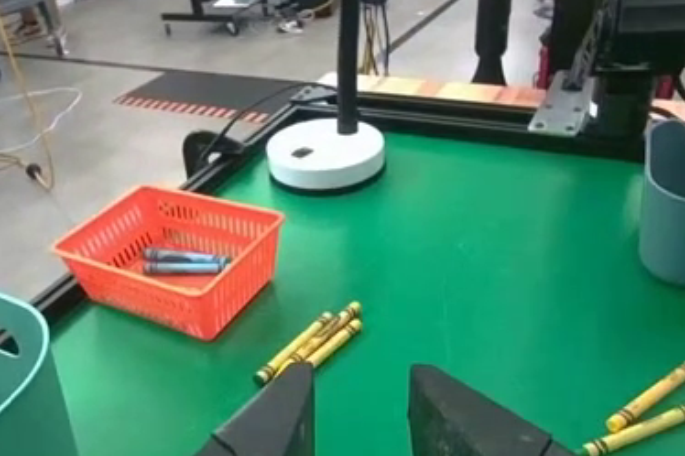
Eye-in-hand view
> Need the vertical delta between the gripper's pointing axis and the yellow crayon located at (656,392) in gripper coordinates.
Down 0.126 m
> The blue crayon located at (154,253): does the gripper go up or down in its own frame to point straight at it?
Down
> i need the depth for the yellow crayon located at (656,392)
About 0.354 m
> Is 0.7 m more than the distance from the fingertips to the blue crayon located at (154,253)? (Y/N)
Y
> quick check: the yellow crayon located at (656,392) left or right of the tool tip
Right
